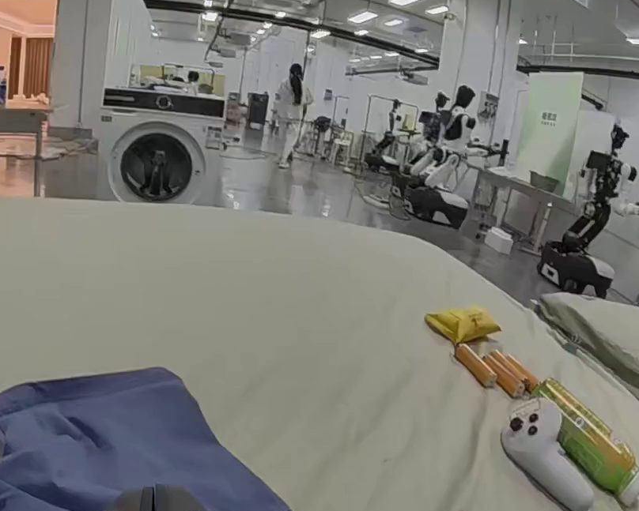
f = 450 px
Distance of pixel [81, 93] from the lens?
The distance between the lens and pixel [81, 93] is 579 cm.
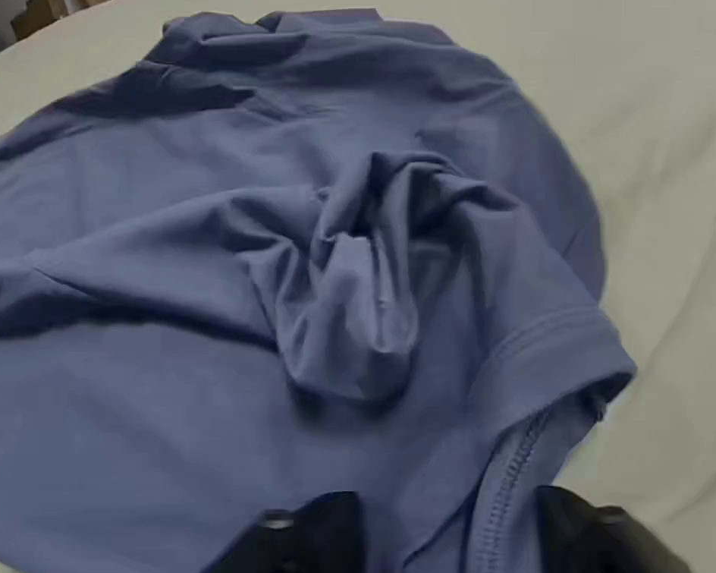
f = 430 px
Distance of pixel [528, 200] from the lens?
The distance between the lens and pixel [528, 200] is 15 cm.
